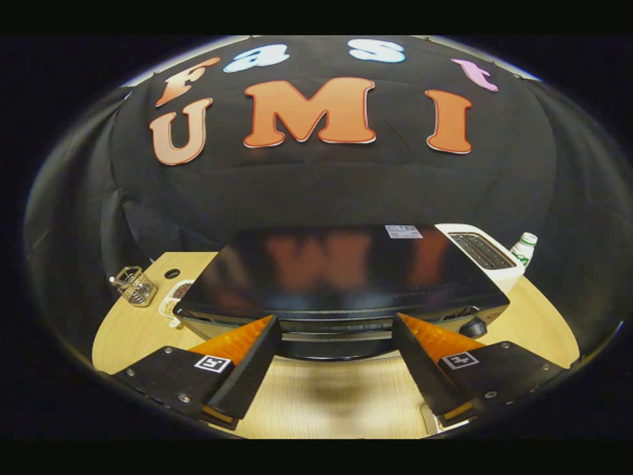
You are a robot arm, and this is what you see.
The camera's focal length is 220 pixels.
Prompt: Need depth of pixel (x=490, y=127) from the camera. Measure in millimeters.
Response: Somewhere near 421 mm.

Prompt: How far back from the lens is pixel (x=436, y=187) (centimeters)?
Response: Roughly 57.0 cm from the viewpoint.

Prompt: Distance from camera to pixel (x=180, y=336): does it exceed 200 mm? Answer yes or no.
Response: yes

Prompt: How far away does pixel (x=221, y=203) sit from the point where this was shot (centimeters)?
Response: Somewhere near 67.1 cm.

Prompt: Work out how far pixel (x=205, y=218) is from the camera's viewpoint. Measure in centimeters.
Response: Approximately 71.4 cm.

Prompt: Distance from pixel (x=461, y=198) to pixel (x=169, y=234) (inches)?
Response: They're about 44.0 in apart.

